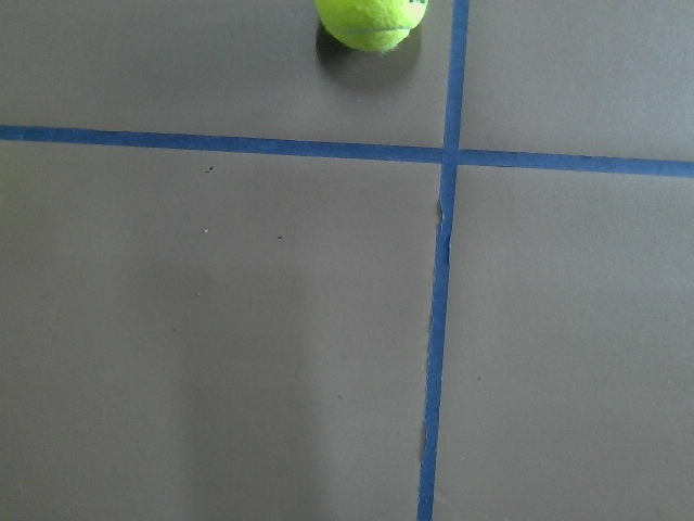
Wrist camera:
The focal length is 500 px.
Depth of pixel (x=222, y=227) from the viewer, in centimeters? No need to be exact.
~34 cm.
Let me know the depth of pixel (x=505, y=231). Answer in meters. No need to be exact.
~0.33 m.
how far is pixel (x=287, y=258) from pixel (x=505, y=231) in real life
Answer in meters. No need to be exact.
~0.15 m.
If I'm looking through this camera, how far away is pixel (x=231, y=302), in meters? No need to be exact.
~0.34 m.
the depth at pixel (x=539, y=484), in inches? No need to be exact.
~14 in.
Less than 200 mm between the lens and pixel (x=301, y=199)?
No.
